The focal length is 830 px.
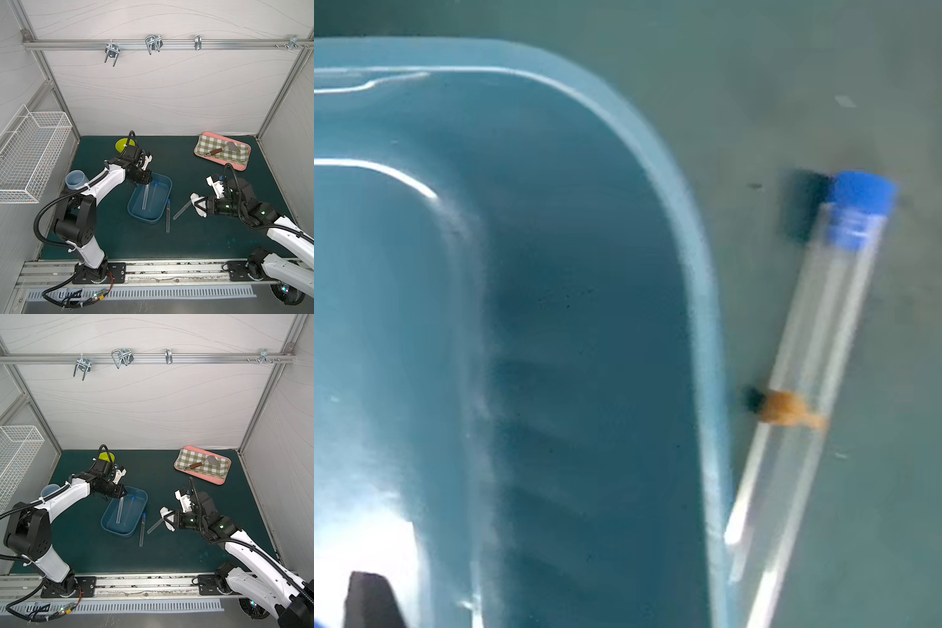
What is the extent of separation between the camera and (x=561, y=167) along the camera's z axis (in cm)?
18.0

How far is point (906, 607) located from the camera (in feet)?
1.110

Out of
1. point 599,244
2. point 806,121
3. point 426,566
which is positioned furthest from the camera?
point 806,121

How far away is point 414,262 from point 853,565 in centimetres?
18.0

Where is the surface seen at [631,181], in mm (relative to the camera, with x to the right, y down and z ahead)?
(0, -24, 174)

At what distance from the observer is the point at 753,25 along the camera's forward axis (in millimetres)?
274

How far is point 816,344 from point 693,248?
127mm

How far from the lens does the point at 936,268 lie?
13.13 inches

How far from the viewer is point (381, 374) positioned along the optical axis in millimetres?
203

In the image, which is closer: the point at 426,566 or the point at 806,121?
the point at 426,566

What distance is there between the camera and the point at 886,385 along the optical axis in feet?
1.062

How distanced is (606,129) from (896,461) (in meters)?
0.197

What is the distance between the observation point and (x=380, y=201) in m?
0.196

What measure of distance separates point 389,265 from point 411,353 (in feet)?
0.071

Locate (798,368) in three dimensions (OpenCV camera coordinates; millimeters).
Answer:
(44, 13, 294)

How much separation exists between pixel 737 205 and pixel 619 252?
0.324ft

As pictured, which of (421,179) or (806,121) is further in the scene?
(806,121)

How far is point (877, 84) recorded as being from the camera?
1.015 feet

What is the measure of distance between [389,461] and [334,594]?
0.105 ft

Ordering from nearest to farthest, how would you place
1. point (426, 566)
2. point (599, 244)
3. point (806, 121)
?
point (599, 244)
point (426, 566)
point (806, 121)

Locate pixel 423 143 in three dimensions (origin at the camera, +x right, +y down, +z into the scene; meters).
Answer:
(-0.045, -0.036, 0.191)

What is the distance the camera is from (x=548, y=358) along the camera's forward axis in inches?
8.19
